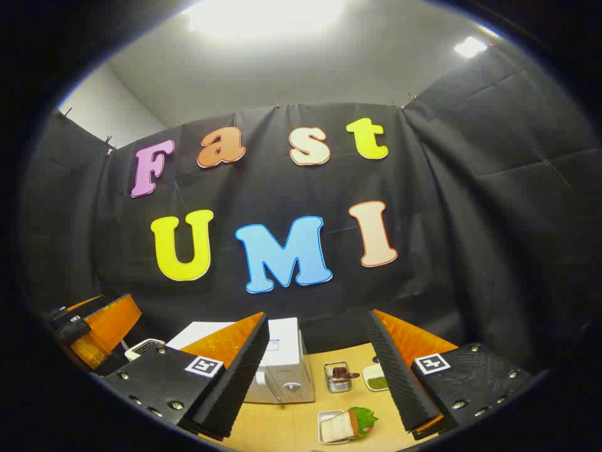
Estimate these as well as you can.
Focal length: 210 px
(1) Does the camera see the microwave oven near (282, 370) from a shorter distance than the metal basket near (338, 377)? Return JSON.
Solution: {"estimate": true}
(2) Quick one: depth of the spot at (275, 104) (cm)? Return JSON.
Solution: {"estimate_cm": 92.5}
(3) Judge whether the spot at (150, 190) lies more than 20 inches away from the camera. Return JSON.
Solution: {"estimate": true}
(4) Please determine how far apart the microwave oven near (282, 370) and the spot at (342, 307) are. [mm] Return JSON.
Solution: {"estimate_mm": 441}
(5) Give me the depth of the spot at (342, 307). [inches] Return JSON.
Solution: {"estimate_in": 28.9}
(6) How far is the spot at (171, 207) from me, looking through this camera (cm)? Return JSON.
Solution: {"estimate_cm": 73.0}
